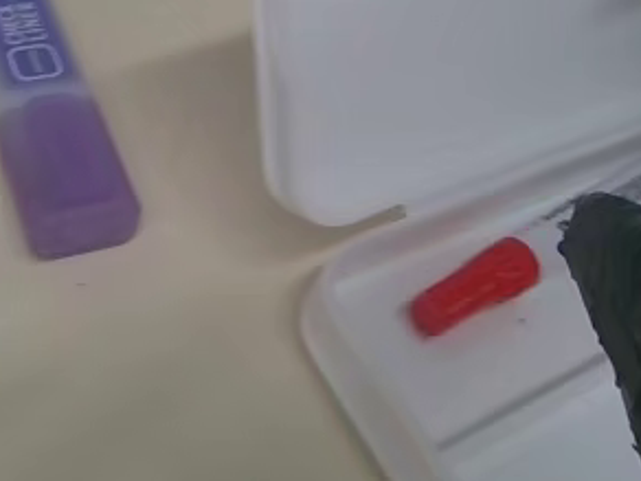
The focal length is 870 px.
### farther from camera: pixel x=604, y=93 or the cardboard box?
No cardboard box in view

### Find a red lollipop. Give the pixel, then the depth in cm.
Not found

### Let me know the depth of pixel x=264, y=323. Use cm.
20.8

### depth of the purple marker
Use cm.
20.6

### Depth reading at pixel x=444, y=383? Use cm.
20.5

